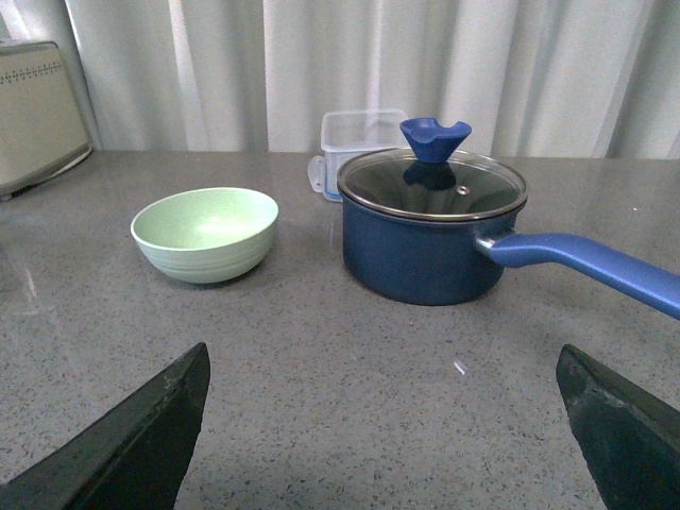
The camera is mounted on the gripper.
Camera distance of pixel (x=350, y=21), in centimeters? The depth is 65.8 cm.
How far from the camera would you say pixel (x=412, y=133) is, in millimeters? About 366 mm.
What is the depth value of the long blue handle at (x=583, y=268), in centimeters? Roughly 26.2 cm.
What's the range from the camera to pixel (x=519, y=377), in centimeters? It's about 30.0 cm away.
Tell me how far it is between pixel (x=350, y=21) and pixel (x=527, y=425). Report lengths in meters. Roughly 0.627 m.
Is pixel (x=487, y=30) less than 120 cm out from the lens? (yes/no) Yes.
